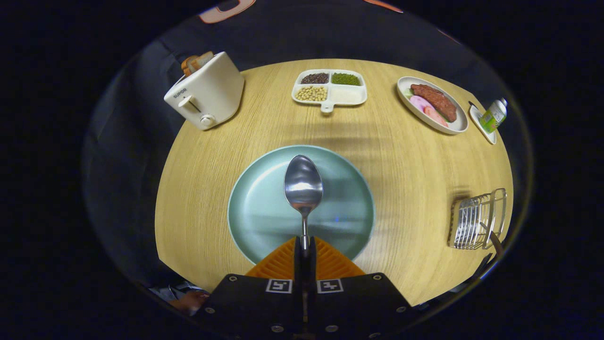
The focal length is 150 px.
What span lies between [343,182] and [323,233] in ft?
0.292

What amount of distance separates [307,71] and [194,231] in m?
0.531

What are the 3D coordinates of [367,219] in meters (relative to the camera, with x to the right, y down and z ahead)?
(0.085, 0.068, 0.191)

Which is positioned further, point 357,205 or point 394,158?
point 394,158

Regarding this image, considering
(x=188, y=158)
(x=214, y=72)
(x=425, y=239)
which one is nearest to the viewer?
(x=425, y=239)

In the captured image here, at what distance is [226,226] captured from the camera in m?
0.239

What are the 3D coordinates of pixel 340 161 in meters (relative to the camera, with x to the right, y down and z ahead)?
(0.051, -0.023, 0.218)

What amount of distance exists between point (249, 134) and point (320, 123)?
0.493 feet

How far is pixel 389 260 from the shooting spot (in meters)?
0.179

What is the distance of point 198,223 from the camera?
0.251m

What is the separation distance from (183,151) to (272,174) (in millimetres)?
315

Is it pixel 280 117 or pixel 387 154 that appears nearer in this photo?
pixel 387 154

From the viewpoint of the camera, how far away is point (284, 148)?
235 mm

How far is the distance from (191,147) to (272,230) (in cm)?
33.6

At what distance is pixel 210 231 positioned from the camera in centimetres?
24.1

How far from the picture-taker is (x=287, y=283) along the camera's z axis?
0.064 m

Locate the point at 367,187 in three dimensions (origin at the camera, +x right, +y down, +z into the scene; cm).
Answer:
(8.5, 1.8, 19.8)

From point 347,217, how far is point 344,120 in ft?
0.672

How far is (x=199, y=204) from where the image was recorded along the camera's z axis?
10.45 inches

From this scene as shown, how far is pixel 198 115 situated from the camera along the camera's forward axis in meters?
0.262

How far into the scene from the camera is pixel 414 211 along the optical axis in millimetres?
198

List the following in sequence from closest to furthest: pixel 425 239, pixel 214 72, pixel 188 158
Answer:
1. pixel 425 239
2. pixel 214 72
3. pixel 188 158
